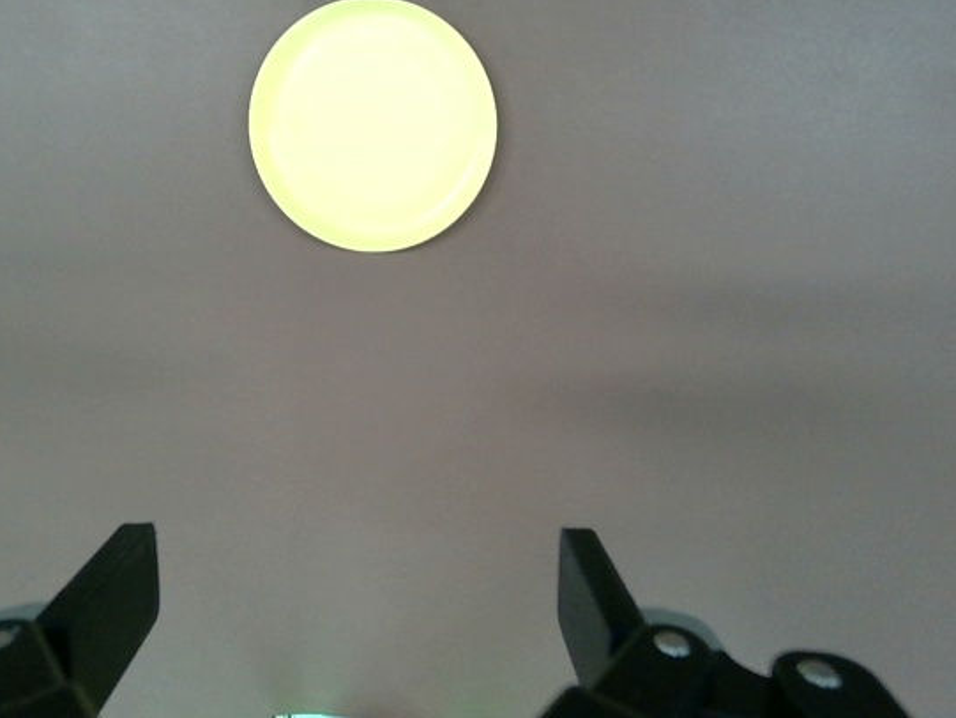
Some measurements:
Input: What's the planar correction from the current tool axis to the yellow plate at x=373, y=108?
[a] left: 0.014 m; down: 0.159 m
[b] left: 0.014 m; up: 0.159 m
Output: b
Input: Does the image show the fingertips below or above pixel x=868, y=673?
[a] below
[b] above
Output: b
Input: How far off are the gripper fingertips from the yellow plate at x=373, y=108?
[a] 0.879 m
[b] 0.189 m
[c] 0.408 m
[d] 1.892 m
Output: c
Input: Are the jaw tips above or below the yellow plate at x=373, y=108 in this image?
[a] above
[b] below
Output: b
